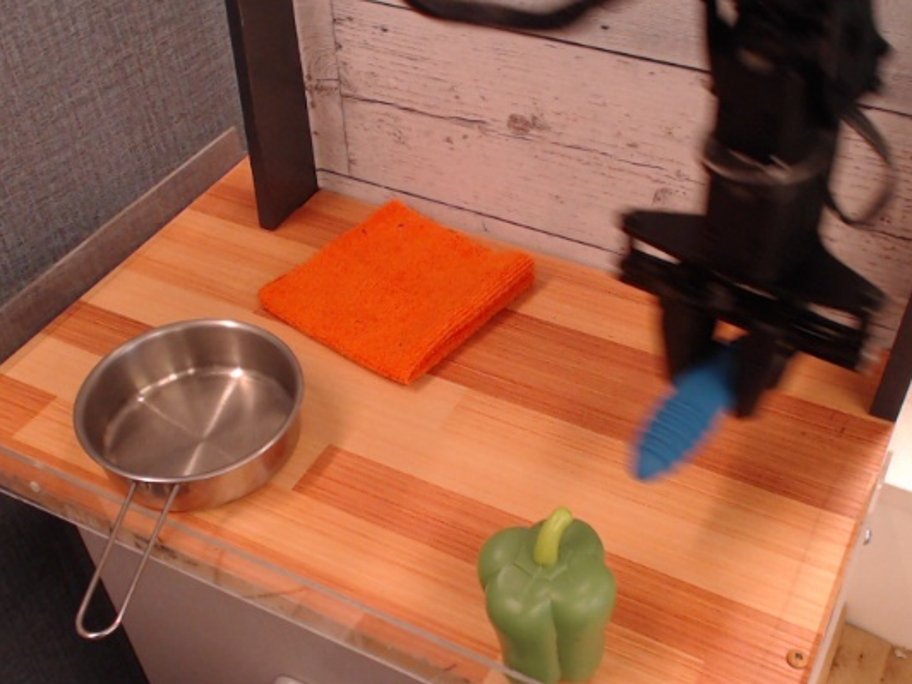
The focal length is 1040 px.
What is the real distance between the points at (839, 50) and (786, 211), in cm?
5.9
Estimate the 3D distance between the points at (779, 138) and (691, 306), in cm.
7.9
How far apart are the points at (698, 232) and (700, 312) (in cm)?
3.0
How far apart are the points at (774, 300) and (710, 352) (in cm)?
5.6
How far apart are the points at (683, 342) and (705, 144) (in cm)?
8.3
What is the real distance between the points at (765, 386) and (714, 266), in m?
0.051
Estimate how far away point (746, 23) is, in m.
0.340
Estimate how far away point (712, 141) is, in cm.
34.5
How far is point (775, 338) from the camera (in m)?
0.372
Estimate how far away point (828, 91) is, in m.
0.311
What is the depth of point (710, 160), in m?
0.340
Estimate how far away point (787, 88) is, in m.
0.314
